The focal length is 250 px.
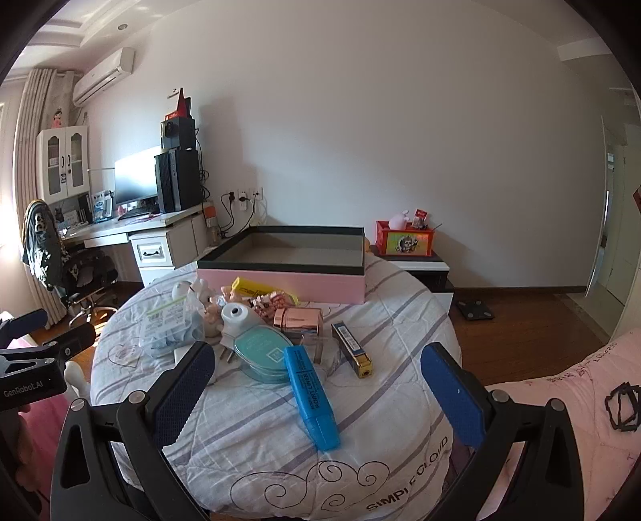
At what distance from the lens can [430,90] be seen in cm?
116.2

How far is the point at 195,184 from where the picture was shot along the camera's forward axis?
4.522 ft

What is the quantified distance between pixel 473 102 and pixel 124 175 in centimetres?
259.6

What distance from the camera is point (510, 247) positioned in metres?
1.522

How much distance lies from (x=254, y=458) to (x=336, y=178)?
1.516m

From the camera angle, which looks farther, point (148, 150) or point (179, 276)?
point (148, 150)

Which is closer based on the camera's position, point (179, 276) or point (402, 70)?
point (179, 276)

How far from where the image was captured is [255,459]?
15.2cm

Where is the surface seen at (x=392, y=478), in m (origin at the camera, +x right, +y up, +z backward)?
(0.061, -0.161, -0.139)

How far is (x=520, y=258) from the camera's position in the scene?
1.545 meters

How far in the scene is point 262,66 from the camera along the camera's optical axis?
116.8 cm

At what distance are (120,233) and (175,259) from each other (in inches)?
16.62

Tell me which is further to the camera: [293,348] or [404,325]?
[404,325]

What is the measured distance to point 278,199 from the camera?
1537 mm

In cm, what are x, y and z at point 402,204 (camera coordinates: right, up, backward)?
(56.4, 45.4, -149.2)

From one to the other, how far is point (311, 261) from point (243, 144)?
1.283 metres

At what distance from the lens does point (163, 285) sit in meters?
0.432

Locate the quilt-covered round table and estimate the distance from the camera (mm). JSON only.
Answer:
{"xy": [281, 441], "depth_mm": 169}
